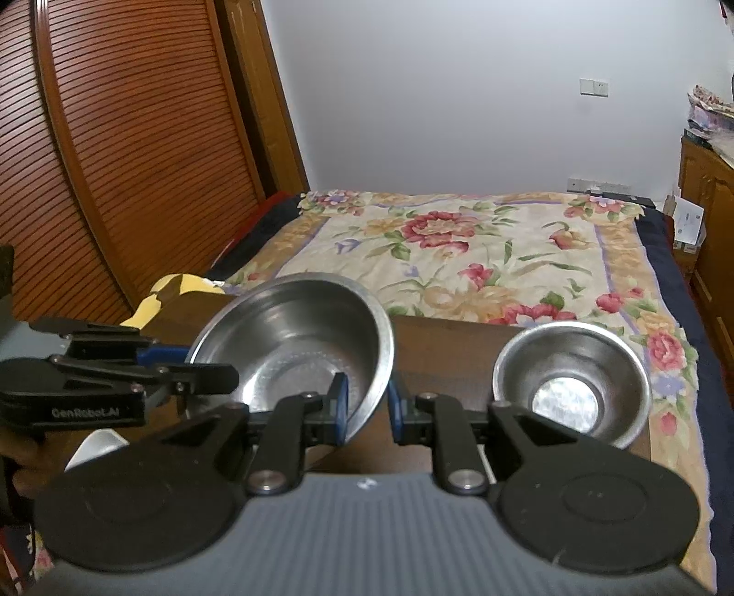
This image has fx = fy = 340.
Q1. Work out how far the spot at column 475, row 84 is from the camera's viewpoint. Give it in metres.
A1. approx. 1.53 metres

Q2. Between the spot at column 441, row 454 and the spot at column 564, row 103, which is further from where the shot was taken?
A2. the spot at column 564, row 103

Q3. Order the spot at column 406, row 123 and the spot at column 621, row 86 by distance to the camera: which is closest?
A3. the spot at column 621, row 86

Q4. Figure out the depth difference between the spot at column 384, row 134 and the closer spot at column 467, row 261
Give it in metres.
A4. approx. 1.02 metres

